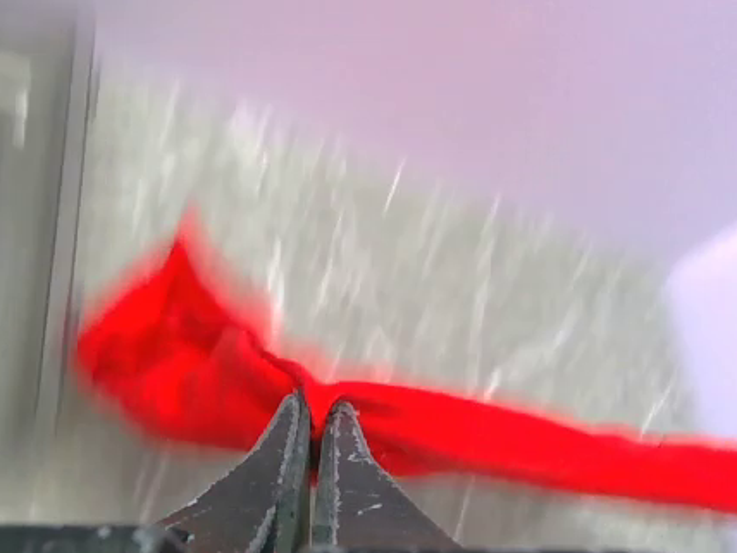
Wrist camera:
What's the z-distance of the point at 627,59 from the camera, in metres? Tell me briefly.
=> 0.725 meters, roughly.
Can you tell how much farther the camera is from the point at 241,522 than from the point at 66,538, in metres? Answer in a sentence.
=> The point at 241,522 is 0.047 meters farther back.
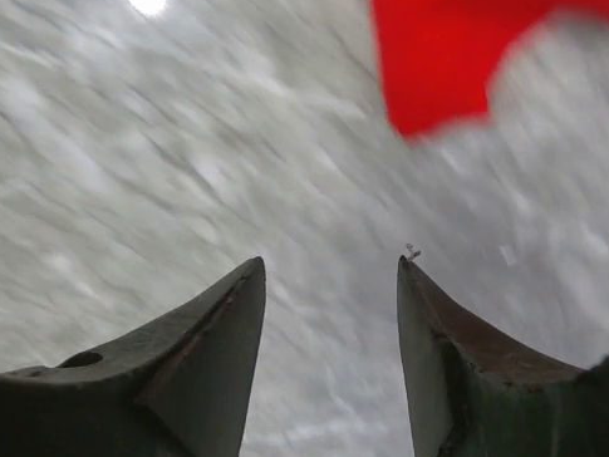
What's the z-distance of the point at 265,191 from the camera, in metres? Tell me briefly.
=> 0.188 meters, roughly.
